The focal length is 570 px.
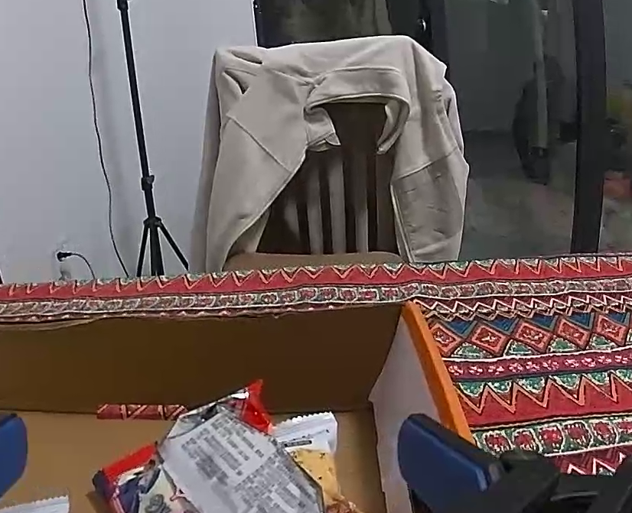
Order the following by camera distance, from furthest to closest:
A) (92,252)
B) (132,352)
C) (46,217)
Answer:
(92,252) > (46,217) > (132,352)

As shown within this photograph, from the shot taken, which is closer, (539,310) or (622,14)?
(539,310)

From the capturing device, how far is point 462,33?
2.096 m

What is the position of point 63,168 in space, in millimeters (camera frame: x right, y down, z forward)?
(-688, -250, 1446)

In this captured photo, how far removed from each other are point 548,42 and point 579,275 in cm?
183.9

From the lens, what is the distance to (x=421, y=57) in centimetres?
109.2

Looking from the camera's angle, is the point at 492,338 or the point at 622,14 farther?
the point at 622,14

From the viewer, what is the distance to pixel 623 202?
2045 mm

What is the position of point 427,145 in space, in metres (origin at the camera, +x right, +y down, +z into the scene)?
(0.231, -0.224, 1.134)

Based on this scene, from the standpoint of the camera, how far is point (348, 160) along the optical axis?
117.9 cm

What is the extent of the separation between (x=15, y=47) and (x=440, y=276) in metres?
1.220

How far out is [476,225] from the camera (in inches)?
90.16

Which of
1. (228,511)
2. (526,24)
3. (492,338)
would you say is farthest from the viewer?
(526,24)

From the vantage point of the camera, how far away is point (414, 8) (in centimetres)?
184.7

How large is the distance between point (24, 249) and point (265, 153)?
0.645 metres

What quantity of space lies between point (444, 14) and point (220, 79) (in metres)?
1.020

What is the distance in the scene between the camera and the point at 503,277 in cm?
51.1

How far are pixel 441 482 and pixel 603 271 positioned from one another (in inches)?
19.17

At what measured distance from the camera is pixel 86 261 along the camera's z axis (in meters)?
1.569

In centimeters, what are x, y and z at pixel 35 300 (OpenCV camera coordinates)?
(-27.2, 4.2, 50.6)

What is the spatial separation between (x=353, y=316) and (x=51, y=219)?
4.267 feet

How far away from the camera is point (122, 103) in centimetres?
159.8

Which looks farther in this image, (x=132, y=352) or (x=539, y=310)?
(x=539, y=310)
